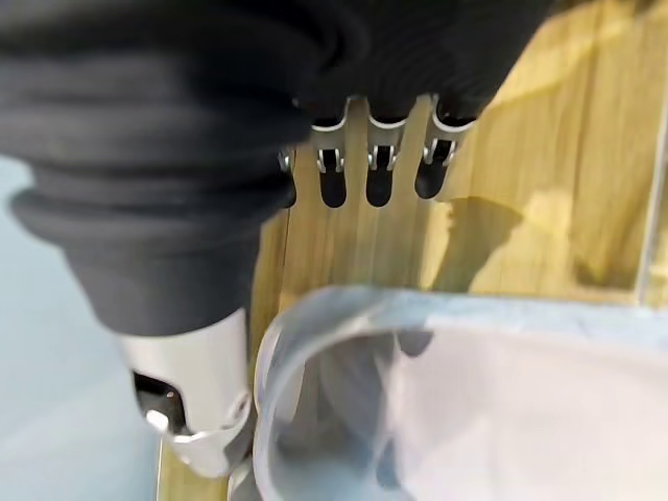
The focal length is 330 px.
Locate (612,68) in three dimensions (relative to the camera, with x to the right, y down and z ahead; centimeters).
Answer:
(12.0, -8.1, 13.0)

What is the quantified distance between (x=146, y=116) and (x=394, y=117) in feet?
0.306

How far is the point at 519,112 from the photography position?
0.457ft

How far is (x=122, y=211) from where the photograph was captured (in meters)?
0.046

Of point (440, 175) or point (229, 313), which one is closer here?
point (229, 313)

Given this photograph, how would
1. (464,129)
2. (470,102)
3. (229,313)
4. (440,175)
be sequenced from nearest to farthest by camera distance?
(229,313) < (470,102) < (464,129) < (440,175)

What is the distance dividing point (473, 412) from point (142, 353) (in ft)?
0.511

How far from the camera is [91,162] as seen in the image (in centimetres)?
4.3

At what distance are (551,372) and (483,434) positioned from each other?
4.4 centimetres

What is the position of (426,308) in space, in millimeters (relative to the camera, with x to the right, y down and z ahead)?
(49, 18, 145)

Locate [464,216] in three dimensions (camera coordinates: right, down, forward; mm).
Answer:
(73, -25, 162)

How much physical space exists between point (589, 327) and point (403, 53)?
0.139 metres

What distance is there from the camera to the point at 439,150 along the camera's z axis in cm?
12.6

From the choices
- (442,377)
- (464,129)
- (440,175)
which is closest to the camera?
(464,129)

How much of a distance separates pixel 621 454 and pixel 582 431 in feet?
0.045

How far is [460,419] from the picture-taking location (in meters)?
0.160

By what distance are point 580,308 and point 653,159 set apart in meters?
0.067

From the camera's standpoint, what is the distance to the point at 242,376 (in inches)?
2.96

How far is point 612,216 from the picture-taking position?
0.134m

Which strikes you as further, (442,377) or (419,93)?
(442,377)

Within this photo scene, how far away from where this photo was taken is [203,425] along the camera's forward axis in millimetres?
75

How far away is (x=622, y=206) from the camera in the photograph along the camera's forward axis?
133 mm

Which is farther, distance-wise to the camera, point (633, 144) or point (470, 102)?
point (633, 144)
